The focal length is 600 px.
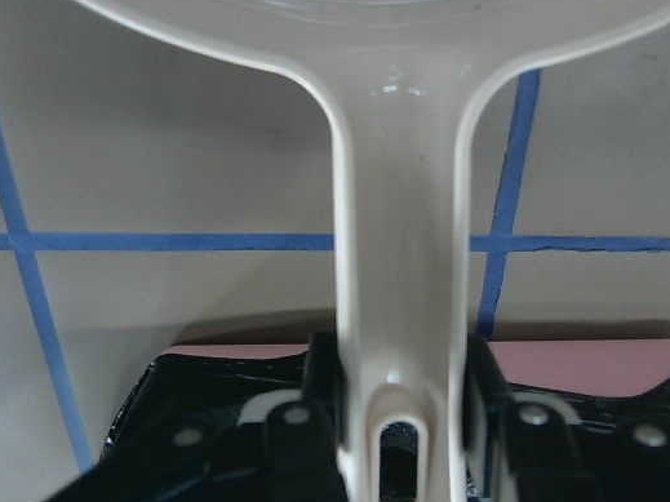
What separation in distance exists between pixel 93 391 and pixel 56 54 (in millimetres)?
176

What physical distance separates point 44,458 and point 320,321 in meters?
0.183

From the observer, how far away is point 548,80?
255 mm

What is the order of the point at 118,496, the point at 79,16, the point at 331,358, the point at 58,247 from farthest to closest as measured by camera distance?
the point at 58,247
the point at 79,16
the point at 331,358
the point at 118,496

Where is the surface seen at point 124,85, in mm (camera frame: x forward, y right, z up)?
(248, -87, 68)

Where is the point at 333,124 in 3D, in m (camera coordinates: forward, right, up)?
(0.142, 0.000, 0.030)

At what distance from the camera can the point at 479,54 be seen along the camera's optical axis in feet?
0.459

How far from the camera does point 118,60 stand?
243 millimetres

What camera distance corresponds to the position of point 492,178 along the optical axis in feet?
0.895

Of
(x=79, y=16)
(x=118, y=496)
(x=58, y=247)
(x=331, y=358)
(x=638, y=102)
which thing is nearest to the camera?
(x=118, y=496)

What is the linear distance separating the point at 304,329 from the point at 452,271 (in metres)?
0.172

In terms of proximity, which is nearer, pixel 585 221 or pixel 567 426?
pixel 567 426

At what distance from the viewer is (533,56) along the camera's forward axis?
5.37 inches

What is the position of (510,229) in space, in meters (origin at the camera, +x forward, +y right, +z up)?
(0.284, 0.084, 0.011)

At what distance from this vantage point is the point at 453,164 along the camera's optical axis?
0.466 ft

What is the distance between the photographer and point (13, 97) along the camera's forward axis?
0.248 m

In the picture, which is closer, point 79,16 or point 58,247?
point 79,16

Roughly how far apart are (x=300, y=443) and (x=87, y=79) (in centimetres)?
20.4

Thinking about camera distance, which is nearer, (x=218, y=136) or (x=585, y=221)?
(x=218, y=136)

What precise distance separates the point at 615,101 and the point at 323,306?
0.166 m

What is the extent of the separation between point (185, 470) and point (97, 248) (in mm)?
209

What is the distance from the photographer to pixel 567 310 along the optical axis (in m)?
0.307

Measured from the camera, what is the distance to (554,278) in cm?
29.8
